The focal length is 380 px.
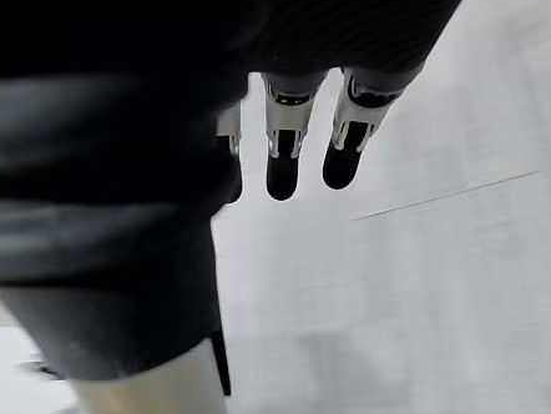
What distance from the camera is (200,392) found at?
0.071 metres

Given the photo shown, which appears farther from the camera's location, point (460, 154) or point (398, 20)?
point (460, 154)

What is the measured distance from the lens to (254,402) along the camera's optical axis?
0.638m

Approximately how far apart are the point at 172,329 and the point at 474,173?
1.803 ft

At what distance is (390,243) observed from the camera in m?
0.570

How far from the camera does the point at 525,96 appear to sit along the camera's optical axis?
52.2 cm

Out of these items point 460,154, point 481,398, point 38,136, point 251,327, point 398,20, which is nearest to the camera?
point 38,136

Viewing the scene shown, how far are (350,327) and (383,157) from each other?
0.273 metres

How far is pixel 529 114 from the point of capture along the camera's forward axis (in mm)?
513

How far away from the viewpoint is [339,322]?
22.89 inches

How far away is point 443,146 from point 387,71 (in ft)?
1.754

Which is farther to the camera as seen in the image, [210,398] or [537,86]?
[537,86]

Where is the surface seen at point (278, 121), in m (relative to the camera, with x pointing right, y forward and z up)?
(0.001, 0.142, 0.031)

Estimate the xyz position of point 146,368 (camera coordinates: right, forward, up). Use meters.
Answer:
(-0.023, 0.063, -0.028)

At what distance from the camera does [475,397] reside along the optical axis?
1.442ft

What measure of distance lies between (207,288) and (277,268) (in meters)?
0.638

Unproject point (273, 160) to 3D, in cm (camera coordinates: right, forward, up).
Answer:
(-0.1, 15.6, 1.9)

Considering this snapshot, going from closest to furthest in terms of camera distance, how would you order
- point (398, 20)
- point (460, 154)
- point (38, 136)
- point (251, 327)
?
1. point (38, 136)
2. point (398, 20)
3. point (460, 154)
4. point (251, 327)

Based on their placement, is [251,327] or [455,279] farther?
[251,327]

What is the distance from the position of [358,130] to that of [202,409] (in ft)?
0.348

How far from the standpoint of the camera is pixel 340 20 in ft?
0.228

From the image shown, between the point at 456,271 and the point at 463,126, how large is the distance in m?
0.206

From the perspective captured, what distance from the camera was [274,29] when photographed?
7.1 cm
